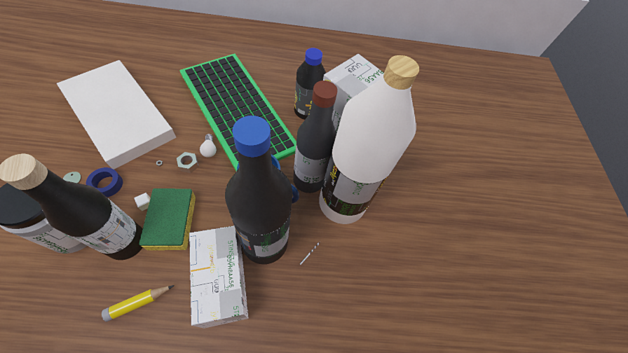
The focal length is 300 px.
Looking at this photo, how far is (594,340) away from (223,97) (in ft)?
2.568

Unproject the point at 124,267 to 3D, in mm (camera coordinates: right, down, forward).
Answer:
(-291, 139, 462)

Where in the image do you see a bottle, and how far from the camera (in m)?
[258,194], 0.299 m

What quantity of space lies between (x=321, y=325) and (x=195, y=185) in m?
0.319

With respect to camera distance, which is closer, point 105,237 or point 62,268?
point 105,237

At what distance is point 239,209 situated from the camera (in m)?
0.316

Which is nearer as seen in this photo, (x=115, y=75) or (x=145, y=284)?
(x=145, y=284)

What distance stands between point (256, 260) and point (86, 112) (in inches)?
16.74

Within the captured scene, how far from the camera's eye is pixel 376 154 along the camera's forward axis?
339 mm

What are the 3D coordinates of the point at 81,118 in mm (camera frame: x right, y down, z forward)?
(-426, -106, 550)

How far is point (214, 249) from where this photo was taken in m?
0.415

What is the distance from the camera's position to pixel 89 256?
0.464 meters

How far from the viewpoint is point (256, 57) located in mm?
719

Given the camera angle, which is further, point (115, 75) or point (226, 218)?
point (115, 75)

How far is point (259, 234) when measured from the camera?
35.5cm

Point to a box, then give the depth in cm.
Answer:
[216, 278], 39.7 cm

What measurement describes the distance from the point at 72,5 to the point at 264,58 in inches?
19.52

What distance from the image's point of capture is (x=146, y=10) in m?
0.759

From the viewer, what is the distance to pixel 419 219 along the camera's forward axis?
0.553m
